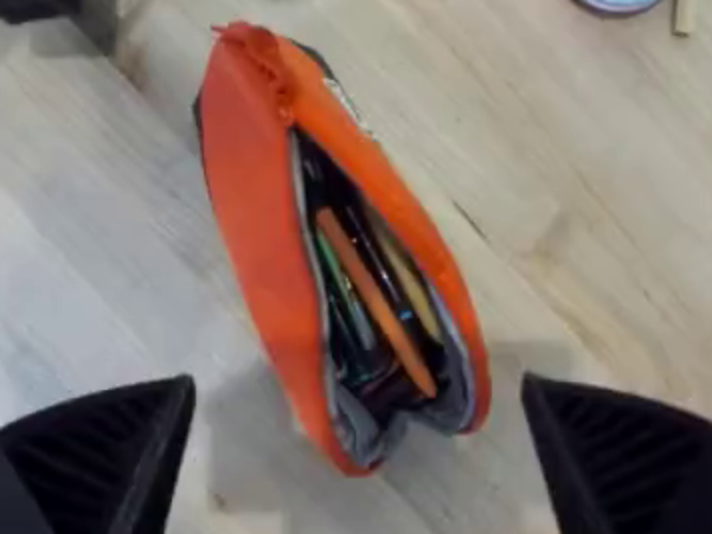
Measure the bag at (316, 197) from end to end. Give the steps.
Actual size ~ 21.0 cm
Endpoints: (246, 22), (405, 417)
Size in pixels = sqrt((405 - 246)**2 + (417 - 22)**2) = 426 px
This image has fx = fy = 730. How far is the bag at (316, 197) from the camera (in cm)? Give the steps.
Distance = focal length * actual size / size in pixels = 730 * 21.0 / 426 = 36.0 cm
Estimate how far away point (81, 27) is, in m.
0.405
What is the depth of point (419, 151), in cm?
41.5
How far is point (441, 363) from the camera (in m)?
0.381
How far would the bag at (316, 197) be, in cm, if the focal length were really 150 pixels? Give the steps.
Distance = focal length * actual size / size in pixels = 150 * 21.0 / 426 = 7.4 cm
